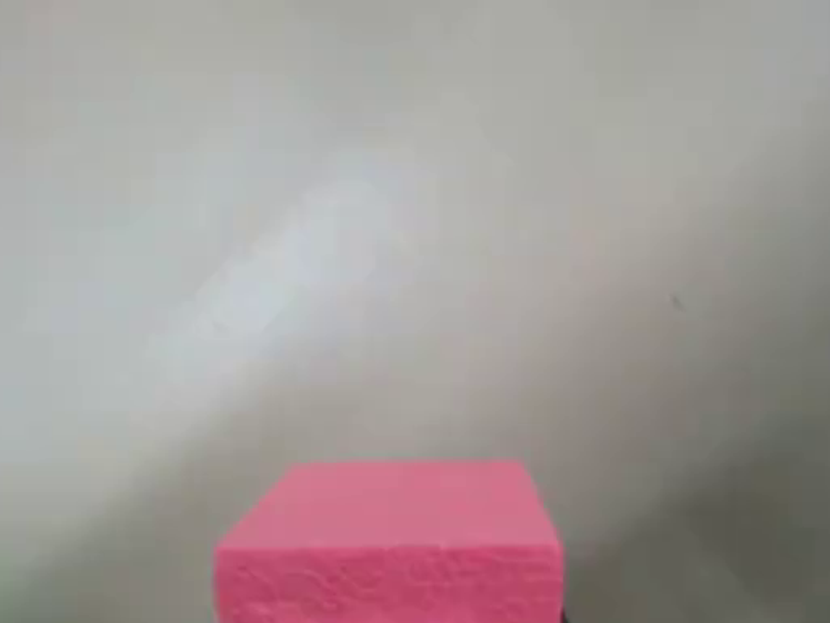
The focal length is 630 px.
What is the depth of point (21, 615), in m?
0.435
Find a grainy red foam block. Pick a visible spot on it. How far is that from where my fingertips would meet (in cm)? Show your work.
Where the fingertips would meet: pixel (409, 597), depth ≈ 15.6 cm
Grainy red foam block: pixel (392, 591), depth ≈ 10.7 cm
Forward = object depth − fingertip depth = 10.7 − 15.6 = -4.9 cm
Right of the fingertips ≈ 0.0 cm
Down from the fingertips ≈ -1.7 cm
Total distance = √(forward² + right² + down²) = √((-4.9)² + 0.0² + (-1.7)²) = 5.2 cm
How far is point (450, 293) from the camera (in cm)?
34.8
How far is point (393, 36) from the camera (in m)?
0.333
